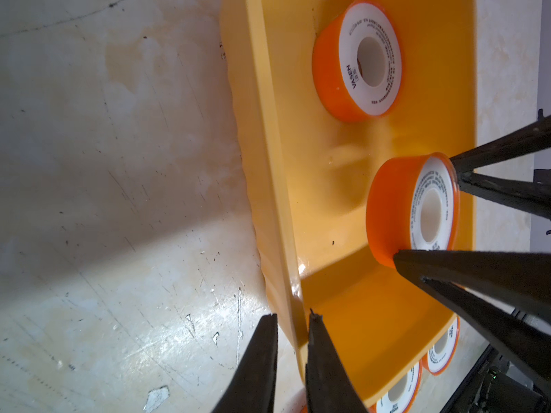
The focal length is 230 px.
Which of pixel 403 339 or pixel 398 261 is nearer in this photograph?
pixel 398 261

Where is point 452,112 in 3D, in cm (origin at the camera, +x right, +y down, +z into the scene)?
(12.9, -6.4, 16.0)

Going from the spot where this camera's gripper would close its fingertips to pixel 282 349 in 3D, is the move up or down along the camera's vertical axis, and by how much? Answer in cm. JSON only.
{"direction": "down", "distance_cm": 5.2}

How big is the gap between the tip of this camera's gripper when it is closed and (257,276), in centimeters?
6.3

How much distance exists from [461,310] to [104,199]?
0.574ft

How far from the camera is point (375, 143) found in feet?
0.633

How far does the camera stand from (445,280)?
0.100 metres

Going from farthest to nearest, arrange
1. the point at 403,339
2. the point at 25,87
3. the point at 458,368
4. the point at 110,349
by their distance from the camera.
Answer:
the point at 458,368, the point at 403,339, the point at 110,349, the point at 25,87

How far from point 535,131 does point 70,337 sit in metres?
0.245

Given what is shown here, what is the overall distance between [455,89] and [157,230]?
0.212 metres

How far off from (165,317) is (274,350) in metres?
0.082

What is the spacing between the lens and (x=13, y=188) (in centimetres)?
9.8

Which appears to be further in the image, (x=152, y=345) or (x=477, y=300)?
(x=152, y=345)

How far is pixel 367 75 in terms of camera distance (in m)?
0.163

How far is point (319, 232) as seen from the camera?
0.568ft

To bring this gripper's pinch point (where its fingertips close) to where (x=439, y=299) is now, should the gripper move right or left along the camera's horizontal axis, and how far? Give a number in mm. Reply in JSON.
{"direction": "right", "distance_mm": 77}

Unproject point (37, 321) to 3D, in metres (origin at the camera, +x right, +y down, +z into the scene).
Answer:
(-0.103, 0.047, 0.107)

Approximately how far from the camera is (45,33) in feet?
0.316

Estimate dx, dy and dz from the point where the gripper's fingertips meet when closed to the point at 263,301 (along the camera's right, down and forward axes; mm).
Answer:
(-13, 14, 66)

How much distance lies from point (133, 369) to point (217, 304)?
4.9 cm

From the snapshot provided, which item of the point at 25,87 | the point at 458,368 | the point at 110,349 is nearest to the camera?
the point at 25,87

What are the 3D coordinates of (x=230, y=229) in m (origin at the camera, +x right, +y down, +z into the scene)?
(-0.027, 0.013, 0.144)

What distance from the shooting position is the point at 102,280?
116 mm

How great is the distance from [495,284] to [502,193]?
3.49 inches

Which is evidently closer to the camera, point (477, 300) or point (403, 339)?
point (477, 300)

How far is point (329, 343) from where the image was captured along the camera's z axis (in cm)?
7.7

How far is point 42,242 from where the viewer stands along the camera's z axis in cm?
10.4
